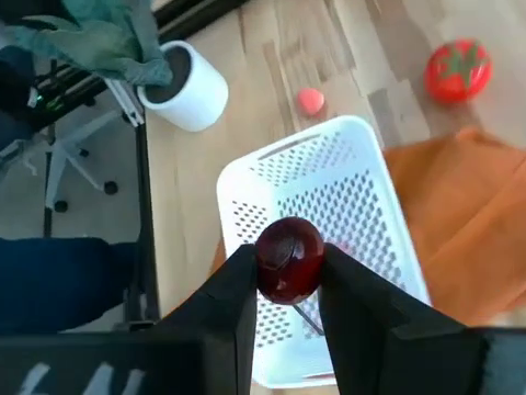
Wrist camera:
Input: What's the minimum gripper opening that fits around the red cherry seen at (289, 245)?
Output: 1.7 cm
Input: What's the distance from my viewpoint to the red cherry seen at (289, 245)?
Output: 9.2 cm
